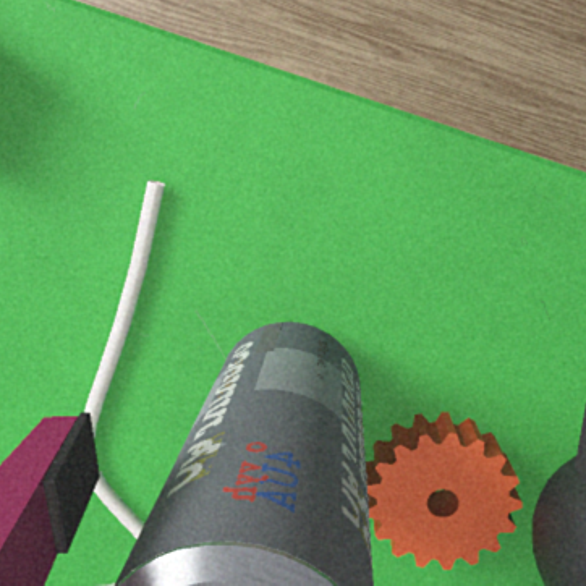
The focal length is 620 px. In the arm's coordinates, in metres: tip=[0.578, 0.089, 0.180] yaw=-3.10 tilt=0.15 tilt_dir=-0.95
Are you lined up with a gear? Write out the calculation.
Gear: pixel (444, 513)
Where the gripper would land: (340, 307)
Offset right in the picture ≈ 0.039 m
Offset up in the picture ≈ -0.076 m
Picture right, in the arm's axes = (cos(yaw), sin(yaw)) = (cos(-3.10), sin(-3.10)) = (-0.999, -0.042)
Picture up, in the arm's axes = (-sin(yaw), cos(yaw)) = (0.042, -0.999)
Move = offset right · picture right + offset up · picture up = 0.039 · (-0.999, -0.042) + (-0.076) · (0.042, -0.999) = (-0.042, 0.074) m
Target = tip + move = (0.578, 0.089) + (-0.042, 0.074) = (0.536, 0.163) m
Length of the move = √((-0.042)² + 0.074²) = 0.085 m
Lined up (within 0.02 m)? 0.085 ≥ 0.02, so no
